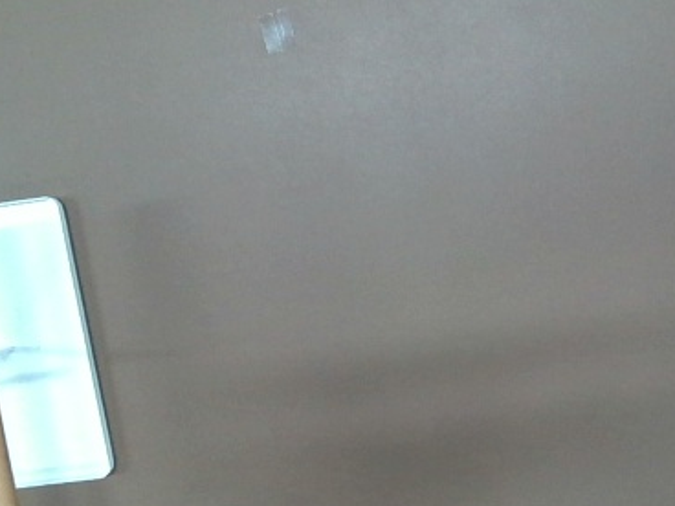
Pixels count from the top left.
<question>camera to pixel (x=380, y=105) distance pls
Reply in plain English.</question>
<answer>Seen from the camera, pixel (x=380, y=105) lies at a depth of 56.9 cm.</answer>
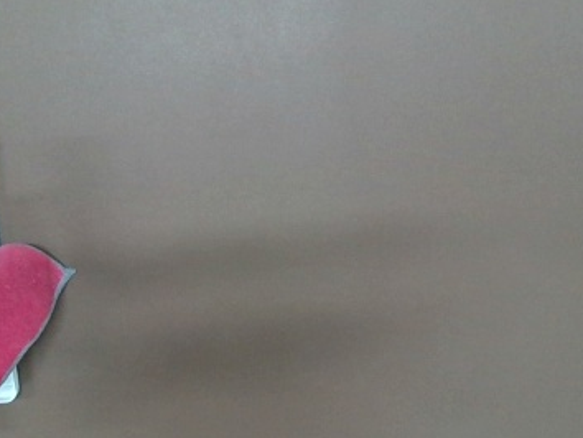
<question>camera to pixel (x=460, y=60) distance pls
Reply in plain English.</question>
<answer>Seen from the camera, pixel (x=460, y=60) lies at a depth of 52.9 cm.</answer>
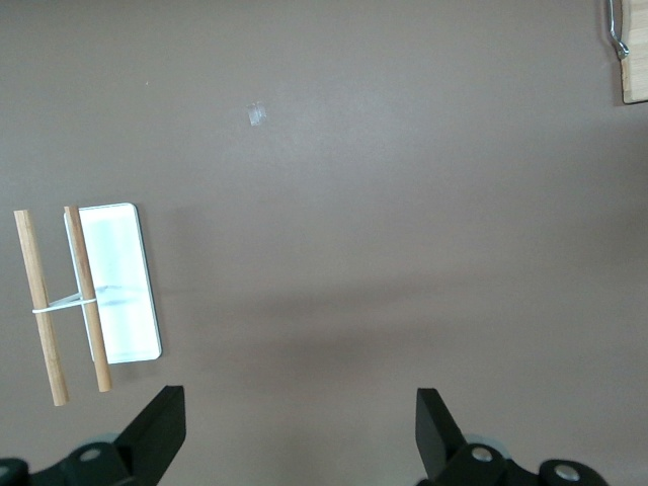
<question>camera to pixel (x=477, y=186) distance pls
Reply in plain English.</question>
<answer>Seen from the camera, pixel (x=477, y=186) lies at a depth of 56.6 cm.</answer>
